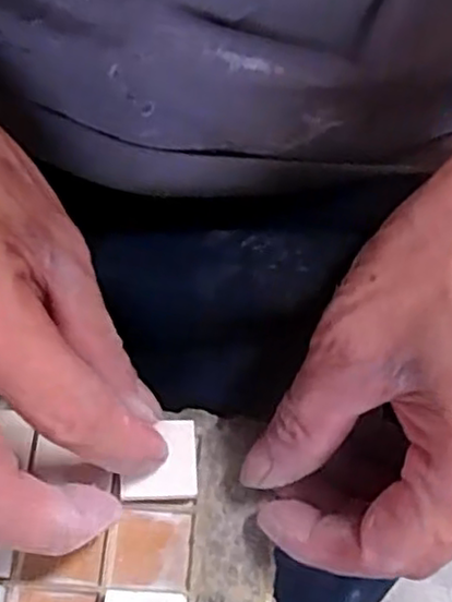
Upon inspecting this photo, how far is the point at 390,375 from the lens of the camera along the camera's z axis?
0.19 meters

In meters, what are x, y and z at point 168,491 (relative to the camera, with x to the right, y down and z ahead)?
(-0.018, 0.062, 0.235)

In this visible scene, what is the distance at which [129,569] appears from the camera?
229 millimetres

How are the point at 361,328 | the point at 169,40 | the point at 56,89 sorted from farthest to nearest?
1. the point at 56,89
2. the point at 169,40
3. the point at 361,328

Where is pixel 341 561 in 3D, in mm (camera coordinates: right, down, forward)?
(33, 74, 201)

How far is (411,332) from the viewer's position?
0.19 m

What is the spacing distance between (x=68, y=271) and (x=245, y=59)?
0.09 meters

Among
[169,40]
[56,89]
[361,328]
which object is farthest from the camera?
[56,89]

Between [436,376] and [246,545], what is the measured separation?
9.1cm

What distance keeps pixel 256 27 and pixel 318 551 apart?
165 millimetres

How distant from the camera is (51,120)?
271 mm

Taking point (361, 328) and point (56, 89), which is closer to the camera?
point (361, 328)

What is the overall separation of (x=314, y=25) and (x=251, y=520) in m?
0.16

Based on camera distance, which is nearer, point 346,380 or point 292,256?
point 346,380

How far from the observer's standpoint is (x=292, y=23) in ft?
0.82

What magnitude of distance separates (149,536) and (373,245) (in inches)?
4.61

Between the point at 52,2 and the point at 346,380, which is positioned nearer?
the point at 346,380

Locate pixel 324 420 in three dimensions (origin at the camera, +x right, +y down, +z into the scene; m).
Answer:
(0.029, 0.035, 0.211)

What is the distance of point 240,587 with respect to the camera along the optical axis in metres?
0.23

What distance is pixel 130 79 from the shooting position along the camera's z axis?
246 millimetres

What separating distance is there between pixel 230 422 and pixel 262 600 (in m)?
0.06

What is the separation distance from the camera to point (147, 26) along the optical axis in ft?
0.78

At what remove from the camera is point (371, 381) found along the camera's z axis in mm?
197
